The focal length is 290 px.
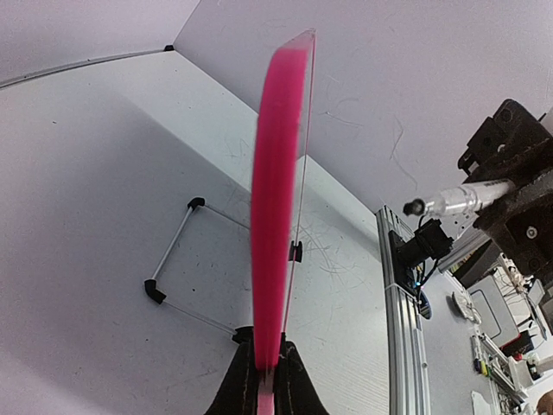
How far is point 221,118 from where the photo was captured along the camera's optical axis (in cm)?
57.8

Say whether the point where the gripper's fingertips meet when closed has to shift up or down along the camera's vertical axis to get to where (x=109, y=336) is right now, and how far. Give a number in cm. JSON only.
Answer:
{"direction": "down", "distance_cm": 6.1}

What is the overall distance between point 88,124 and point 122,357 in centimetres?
29.5

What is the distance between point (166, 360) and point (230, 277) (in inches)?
5.19

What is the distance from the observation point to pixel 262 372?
2.90 inches

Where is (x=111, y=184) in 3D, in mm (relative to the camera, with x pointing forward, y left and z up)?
(307, 182, 20)

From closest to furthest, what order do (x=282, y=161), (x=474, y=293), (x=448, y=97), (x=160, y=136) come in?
(x=282, y=161) → (x=160, y=136) → (x=448, y=97) → (x=474, y=293)

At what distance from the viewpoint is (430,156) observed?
0.689 meters

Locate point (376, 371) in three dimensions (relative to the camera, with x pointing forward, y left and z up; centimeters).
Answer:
(37.2, -16.1, -25.4)

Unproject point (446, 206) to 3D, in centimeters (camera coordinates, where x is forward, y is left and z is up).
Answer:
(7.1, -4.9, -0.1)

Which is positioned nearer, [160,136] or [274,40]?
[160,136]

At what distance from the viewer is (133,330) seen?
0.729 ft

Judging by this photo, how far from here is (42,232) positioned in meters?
0.217

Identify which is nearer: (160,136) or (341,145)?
(160,136)

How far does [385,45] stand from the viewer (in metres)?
0.589

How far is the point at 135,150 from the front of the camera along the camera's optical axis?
1.201ft

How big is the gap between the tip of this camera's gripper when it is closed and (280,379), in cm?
2.2

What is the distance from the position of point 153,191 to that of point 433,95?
25.90 inches

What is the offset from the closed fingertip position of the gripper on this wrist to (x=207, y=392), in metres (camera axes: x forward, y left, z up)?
(0.131, 0.056, -0.120)

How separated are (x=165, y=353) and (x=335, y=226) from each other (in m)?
0.432

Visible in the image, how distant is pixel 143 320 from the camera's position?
0.235 metres

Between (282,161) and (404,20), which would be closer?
(282,161)

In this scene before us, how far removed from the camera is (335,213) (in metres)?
0.621

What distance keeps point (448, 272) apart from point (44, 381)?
43.46 inches

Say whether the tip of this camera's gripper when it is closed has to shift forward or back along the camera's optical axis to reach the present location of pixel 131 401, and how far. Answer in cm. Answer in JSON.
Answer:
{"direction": "forward", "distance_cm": 8.6}

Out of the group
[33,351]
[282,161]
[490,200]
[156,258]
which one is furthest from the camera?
[156,258]

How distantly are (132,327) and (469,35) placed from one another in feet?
2.751
